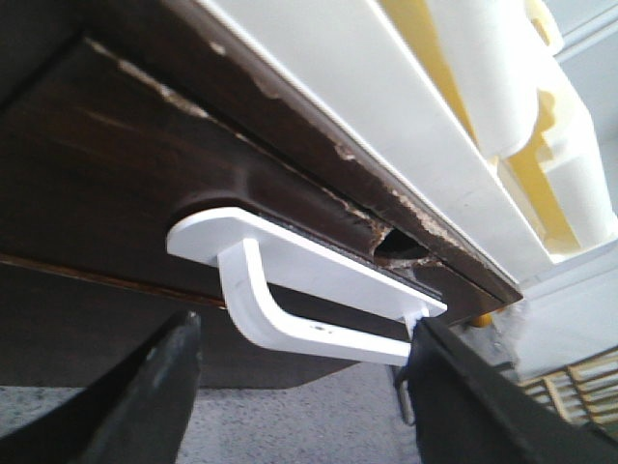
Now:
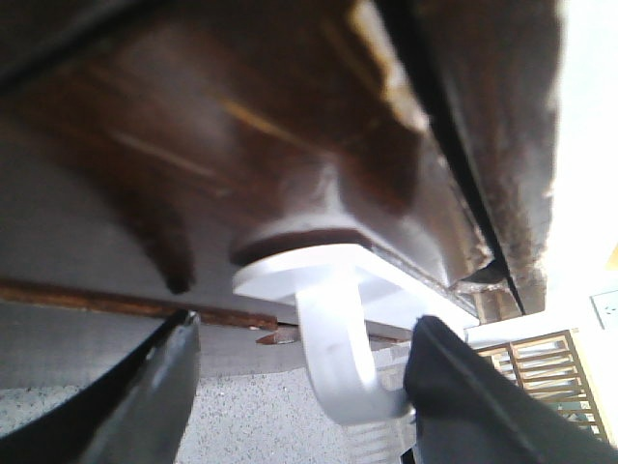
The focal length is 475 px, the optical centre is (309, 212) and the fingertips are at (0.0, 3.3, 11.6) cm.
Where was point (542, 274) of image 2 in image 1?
[451, 241]
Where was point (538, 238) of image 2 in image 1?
[391, 199]
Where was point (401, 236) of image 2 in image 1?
[278, 204]
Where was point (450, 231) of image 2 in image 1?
[305, 194]
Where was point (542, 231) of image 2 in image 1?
[385, 191]
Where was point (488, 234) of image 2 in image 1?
[341, 196]
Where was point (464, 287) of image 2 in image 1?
[396, 263]
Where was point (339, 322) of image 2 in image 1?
[243, 266]
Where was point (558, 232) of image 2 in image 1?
[416, 193]
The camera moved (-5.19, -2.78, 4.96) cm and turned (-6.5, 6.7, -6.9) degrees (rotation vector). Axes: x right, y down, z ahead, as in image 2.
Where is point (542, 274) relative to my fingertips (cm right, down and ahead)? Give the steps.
In image 1: (451, 241)
Lens distortion: small
With the camera's turn undone = (451, 241) rotated by (6.5, -6.7, 6.9) degrees = (391, 200)
Shift in x = 391 - 542 = -151 px
Pixels from centre = 391 - 309 = 82 px
Depth = (focal length * move right - pixels from centre * move ahead) / shift = (475 * (-5.19) - 82 * 4.96) / (-151) = (-2465.25 - 406.72) / (-151) = -2871.97 / (-151) = 19.0 cm
Right of the camera = (x - centre x) * depth / focal length = (542 - 309) * 19.0 / 475 = 9.3 cm
Down from the camera = (y - centre y) * depth / focal length = (274 - 212) * 19.0 / 475 = 2.5 cm
From the fingertips = (right, down, depth) - fingertips = (9.3, 2.5, 19.0) - (0.0, 3.3, 11.6) = (9.3, -0.8, 7.4) cm
Is that point where the fingertips would close? no
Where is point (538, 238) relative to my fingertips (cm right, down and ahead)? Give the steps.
In image 1: (391, 199)
Lens distortion: small
With the camera's turn undone = (391, 199) rotated by (6.5, -6.7, 6.9) degrees = (339, 152)
Shift in x = 339 - 538 = -199 px
Pixels from centre = 339 - 309 = 30 px
Depth = (focal length * move right - pixels from centre * move ahead) / shift = (475 * (-5.19) - 30 * 4.96) / (-199) = (-2465.25 - 148.8) / (-199) = -2614.05 / (-199) = 13.1 cm
Right of the camera = (x - centre x) * depth / focal length = (538 - 309) * 13.1 / 475 = 6.3 cm
Down from the camera = (y - centre y) * depth / focal length = (238 - 212) * 13.1 / 475 = 0.7 cm
From the fingertips = (right, down, depth) - fingertips = (6.3, 0.7, 13.1) - (0.0, 3.3, 11.6) = (6.3, -2.6, 1.5) cm
Is that point where the fingertips would close? no
